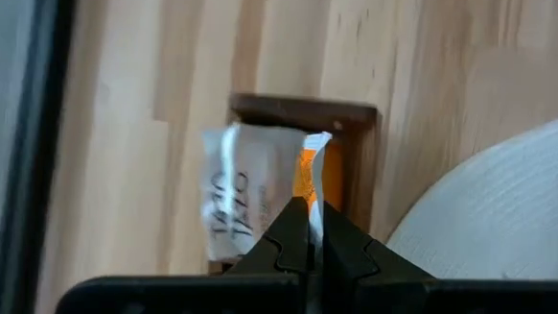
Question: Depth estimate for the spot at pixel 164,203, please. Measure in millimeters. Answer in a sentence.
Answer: The spot at pixel 164,203 is at a depth of 216 mm.

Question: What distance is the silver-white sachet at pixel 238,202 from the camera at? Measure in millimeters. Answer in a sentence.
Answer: The picture puts the silver-white sachet at pixel 238,202 at a depth of 142 mm.

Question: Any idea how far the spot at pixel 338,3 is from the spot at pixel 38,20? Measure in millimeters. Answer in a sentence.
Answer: The distance separating the spot at pixel 338,3 and the spot at pixel 38,20 is roughly 209 mm.

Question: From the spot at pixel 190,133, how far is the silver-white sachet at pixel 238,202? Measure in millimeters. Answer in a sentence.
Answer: Measured in 3D, the distance from the spot at pixel 190,133 to the silver-white sachet at pixel 238,202 is 92 mm.

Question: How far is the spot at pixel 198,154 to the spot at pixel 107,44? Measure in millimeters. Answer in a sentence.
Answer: The distance from the spot at pixel 198,154 to the spot at pixel 107,44 is 106 mm.

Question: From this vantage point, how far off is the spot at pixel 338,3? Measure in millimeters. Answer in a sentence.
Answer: Looking through the camera, the spot at pixel 338,3 is about 205 mm away.

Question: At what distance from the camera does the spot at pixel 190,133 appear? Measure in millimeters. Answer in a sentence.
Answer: The camera sees the spot at pixel 190,133 at a depth of 215 mm.

